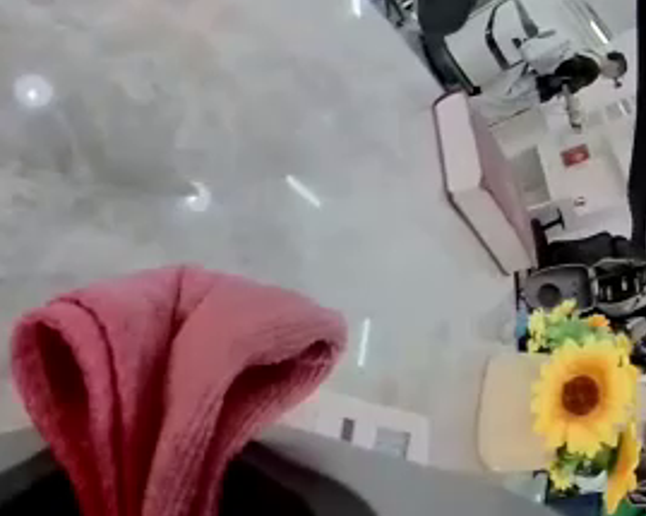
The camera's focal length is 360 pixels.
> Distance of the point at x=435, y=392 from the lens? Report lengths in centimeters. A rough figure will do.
about 32 cm
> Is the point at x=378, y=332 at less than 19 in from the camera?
yes
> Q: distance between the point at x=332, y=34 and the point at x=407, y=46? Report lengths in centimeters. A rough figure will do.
about 22 cm
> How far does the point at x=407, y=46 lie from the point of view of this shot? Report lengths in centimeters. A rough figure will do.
about 50 cm
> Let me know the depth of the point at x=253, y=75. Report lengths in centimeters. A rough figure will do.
about 22 cm
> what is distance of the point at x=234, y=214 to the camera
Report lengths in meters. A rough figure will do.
about 0.18 m
